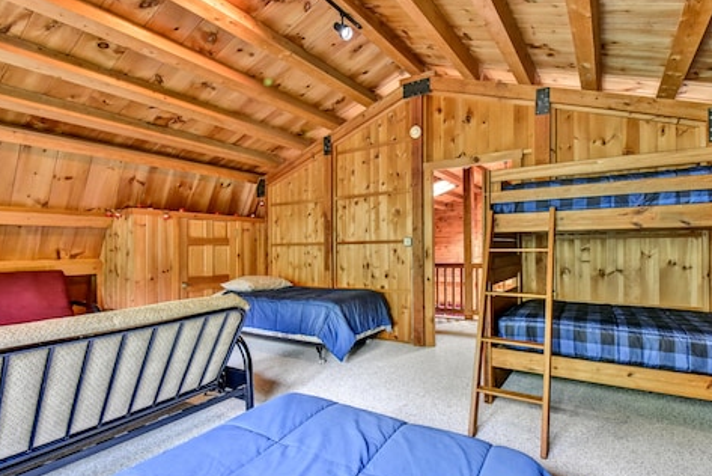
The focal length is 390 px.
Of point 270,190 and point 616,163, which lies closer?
point 616,163

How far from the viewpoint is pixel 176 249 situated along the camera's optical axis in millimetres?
5508

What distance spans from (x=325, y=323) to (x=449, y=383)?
1348 mm

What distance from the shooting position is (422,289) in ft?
14.9

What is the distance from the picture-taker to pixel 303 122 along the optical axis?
5.35m

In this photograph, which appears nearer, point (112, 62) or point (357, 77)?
point (112, 62)

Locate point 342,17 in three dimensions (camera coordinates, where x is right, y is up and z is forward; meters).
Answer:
(-0.08, 1.77, 3.32)

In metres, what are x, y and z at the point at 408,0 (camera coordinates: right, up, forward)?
(0.38, 1.60, 2.75)

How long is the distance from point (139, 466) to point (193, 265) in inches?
189

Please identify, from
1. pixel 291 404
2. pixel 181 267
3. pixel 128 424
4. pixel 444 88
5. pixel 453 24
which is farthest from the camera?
pixel 181 267

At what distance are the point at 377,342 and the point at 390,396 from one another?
1798mm

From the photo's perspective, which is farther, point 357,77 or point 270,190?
point 270,190

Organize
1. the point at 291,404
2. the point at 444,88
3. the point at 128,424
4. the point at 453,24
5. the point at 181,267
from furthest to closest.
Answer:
the point at 181,267 → the point at 444,88 → the point at 453,24 → the point at 128,424 → the point at 291,404

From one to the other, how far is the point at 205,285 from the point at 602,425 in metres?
5.17

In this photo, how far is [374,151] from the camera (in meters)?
5.07

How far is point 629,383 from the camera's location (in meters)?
2.10

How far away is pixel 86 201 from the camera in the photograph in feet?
16.5

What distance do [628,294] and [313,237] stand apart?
397 centimetres

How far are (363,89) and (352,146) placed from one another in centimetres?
77

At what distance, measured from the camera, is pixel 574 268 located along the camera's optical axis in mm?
3569

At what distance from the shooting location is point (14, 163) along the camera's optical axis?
4.33 meters

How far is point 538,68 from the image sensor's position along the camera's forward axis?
3764 millimetres

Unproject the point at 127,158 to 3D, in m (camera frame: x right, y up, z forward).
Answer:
(-2.53, 0.87, 4.81)
